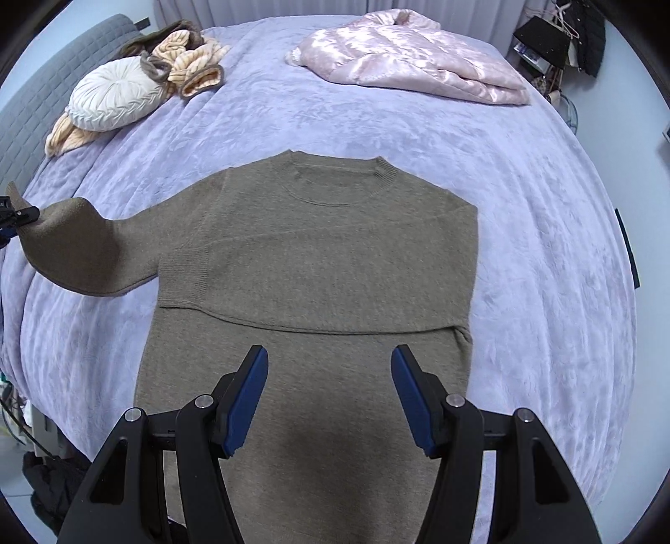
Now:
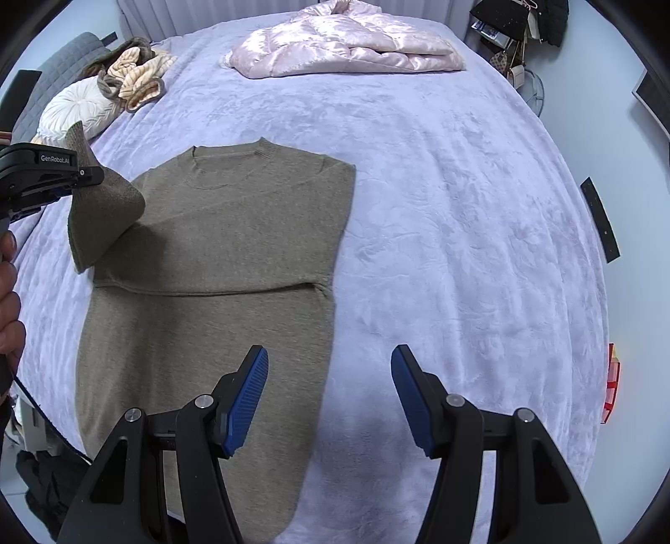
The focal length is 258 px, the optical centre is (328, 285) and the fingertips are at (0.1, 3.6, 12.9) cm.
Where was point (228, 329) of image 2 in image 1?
[369, 372]
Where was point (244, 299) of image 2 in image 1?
[386, 340]
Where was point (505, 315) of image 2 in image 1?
[578, 351]
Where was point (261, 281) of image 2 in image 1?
[409, 322]
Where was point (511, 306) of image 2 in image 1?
[582, 343]
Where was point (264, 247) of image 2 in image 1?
[405, 285]
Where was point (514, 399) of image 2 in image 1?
[578, 418]
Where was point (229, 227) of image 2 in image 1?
[362, 257]
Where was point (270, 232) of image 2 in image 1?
[409, 269]
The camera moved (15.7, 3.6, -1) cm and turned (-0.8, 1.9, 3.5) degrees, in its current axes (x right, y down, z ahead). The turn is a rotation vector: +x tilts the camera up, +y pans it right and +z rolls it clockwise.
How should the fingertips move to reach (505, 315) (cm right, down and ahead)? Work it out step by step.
Match in image 1: (578, 351)
Lens distortion: too large to triangulate
Depth by eye ≈ 26.1 cm
Right of the camera ≈ 21.6 cm
Down from the camera ≈ 3.7 cm
Offset = (right, down, depth) - fingertips = (21.6, 3.7, 26.1) - (0.1, 3.6, 12.9) = (21.5, 0.1, 13.2) cm
Would the fingertips close on that exact spot? no
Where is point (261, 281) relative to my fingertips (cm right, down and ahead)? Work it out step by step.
Match in image 1: (409, 322)
Lens distortion: small
Without the rotation = (409, 322) rotated by (0.8, -1.9, -3.5) degrees = (402, 313)
Shift in x = 402 - 261 = 141 px
Pixels from centre = 402 - 328 = 74 px
Depth = (focal length × move right - pixels from centre × move ahead) / shift = (258 × 15.7 - 74 × (-1)) / 141 = (4050.6 - (-74)) / 141 = 4124.6 / 141 = 29.3 cm
Right of the camera ≈ -7.8 cm
Down from the camera ≈ -0.5 cm
Offset = (right, down, depth) - fingertips = (-7.8, -0.5, 29.3) - (0.1, 3.6, 12.9) = (-7.9, -4.1, 16.4) cm
Would the fingertips close on that exact spot? no
